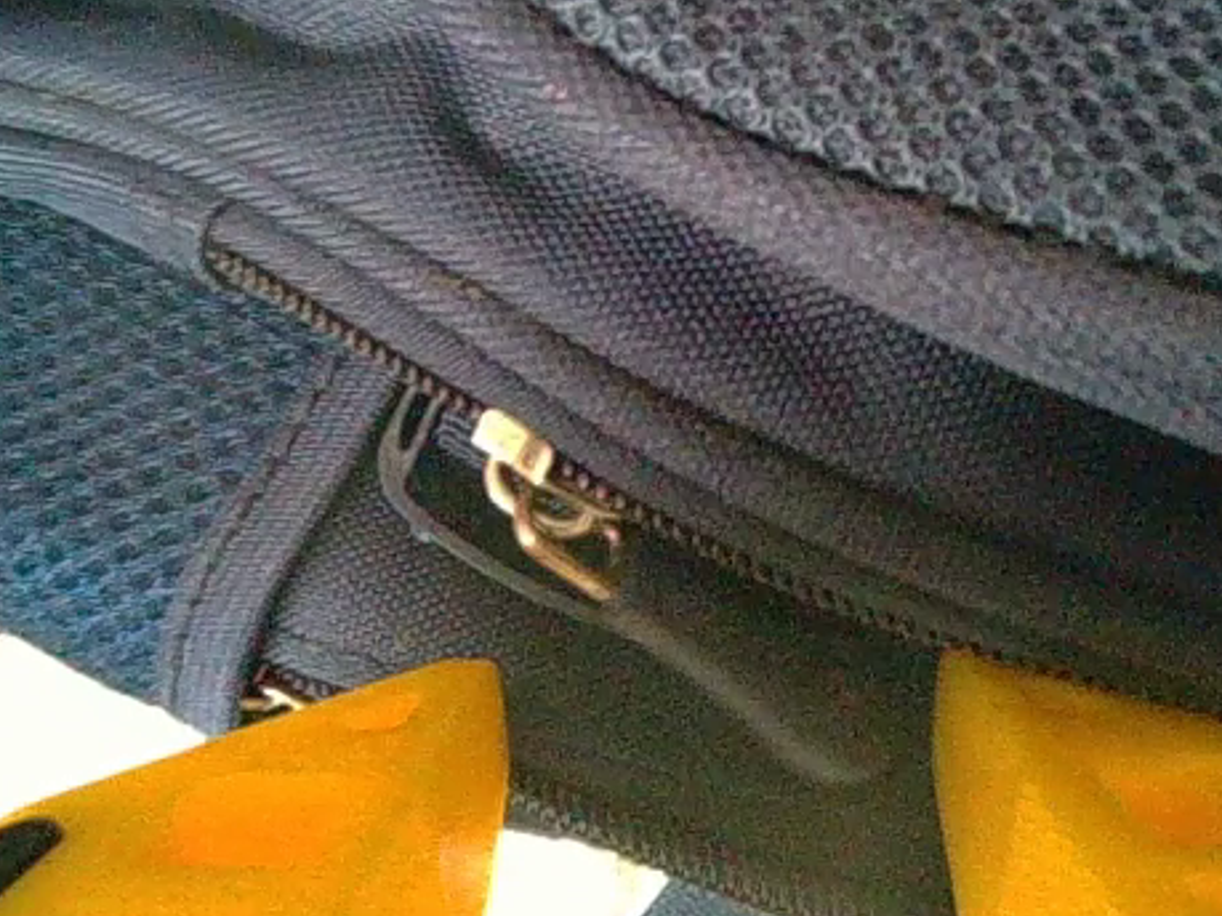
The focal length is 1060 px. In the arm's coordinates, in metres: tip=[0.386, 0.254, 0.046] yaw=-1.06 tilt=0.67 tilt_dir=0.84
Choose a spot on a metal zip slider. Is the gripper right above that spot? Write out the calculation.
Metal zip slider: pixel (541, 493)
Going straight down, the gripper lands at: (717, 711)
Offset right in the image ~ -0.013 m
Offset up in the image ~ 0.019 m
Image right, in the arm's axes = (cos(yaw), sin(yaw)) = (cos(-1.06), sin(-1.06)) = (0.489, -0.872)
Image up, in the arm's axes = (-sin(yaw), cos(yaw)) = (0.872, 0.489)
Move = offset right * image right + offset up * image up = -0.013 * (0.489, -0.872) + 0.019 * (0.872, 0.489) = (0.010, 0.021) m
New position = tip + move = (0.386, 0.254) + (0.010, 0.021) = (0.396, 0.275) m
Length of the move = sqrt(0.010**2 + 0.021**2) = 0.023 m
Lined up (within 0.02 m)? 0.023 >= 0.02, so no
